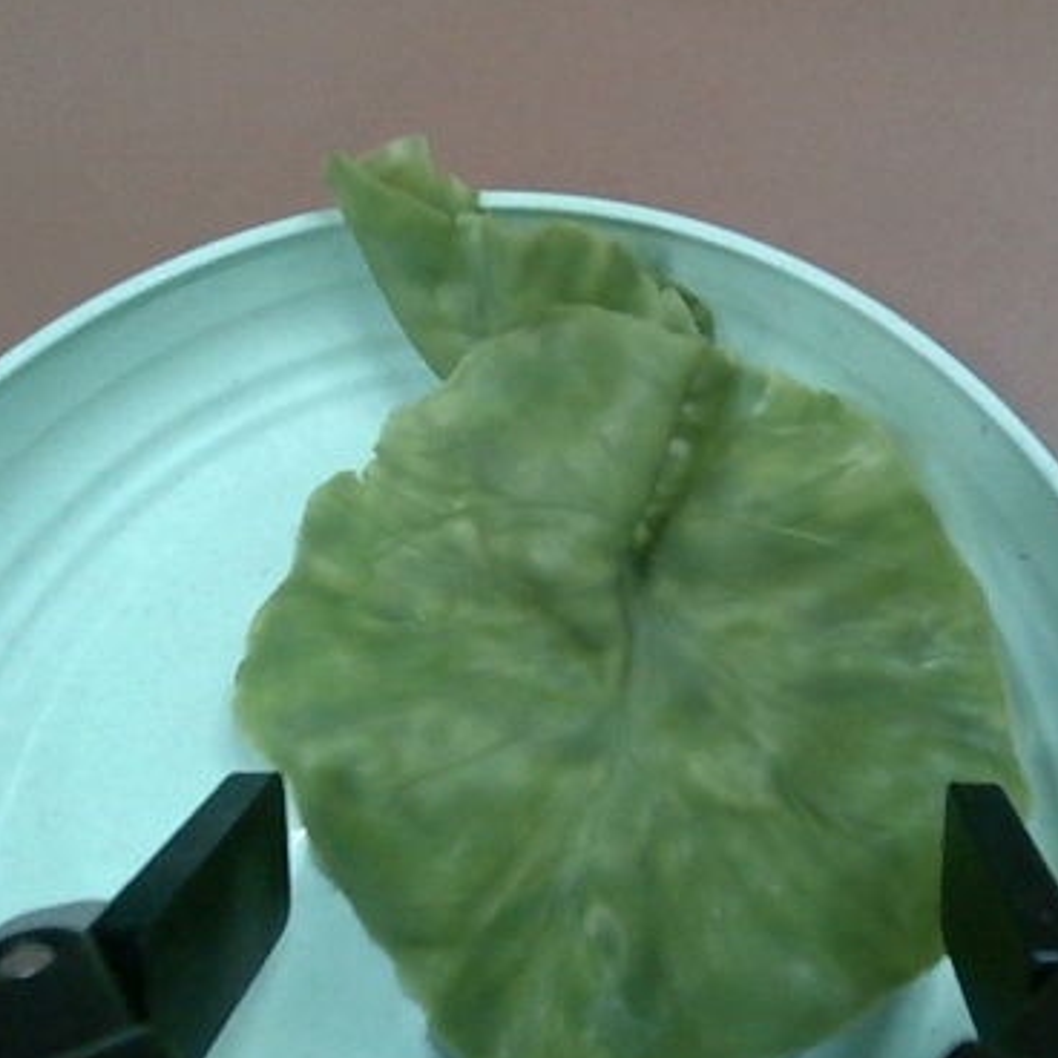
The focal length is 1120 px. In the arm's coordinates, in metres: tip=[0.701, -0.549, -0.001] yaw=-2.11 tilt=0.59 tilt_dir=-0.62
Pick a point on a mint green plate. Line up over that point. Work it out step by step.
Mint green plate: pixel (4, 633)
Spot straight below the gripper: (617, 836)
Offset right in the image: about -0.093 m
Offset up in the image: about 0.028 m
Image right, in the arm's axes = (cos(yaw), sin(yaw)) = (cos(-2.11), sin(-2.11)) = (-0.513, -0.858)
Image up, in the arm's axes = (-sin(yaw), cos(yaw)) = (0.858, -0.513)
Move = offset right * image right + offset up * image up = -0.093 * (-0.513, -0.858) + 0.028 * (0.858, -0.513) = (0.072, 0.065) m
Target = tip + move = (0.701, -0.549) + (0.072, 0.065) = (0.773, -0.484) m
Length of the move = sqrt(0.072^2 + 0.065^2) = 0.097 m
Lined up before the move (within 0.02 m)? 0.097 >= 0.02, so no
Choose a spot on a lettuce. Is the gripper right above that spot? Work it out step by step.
Lettuce: pixel (616, 677)
Spot straight below the gripper: (617, 836)
Offset right in the image: about 0.001 m
Offset up in the image: about 0.022 m
Image right, in the arm's axes = (cos(yaw), sin(yaw)) = (cos(-2.11), sin(-2.11)) = (-0.513, -0.858)
Image up, in the arm's axes = (-sin(yaw), cos(yaw)) = (0.858, -0.513)
Move = offset right * image right + offset up * image up = 0.001 * (-0.513, -0.858) + 0.022 * (0.858, -0.513) = (0.018, -0.012) m
Target = tip + move = (0.701, -0.549) + (0.018, -0.012) = (0.719, -0.561) m
Length of the move = sqrt(0.018^2 + (-0.012)^2) = 0.022 m
Lined up (within 0.02 m)? 0.022 >= 0.02, so no
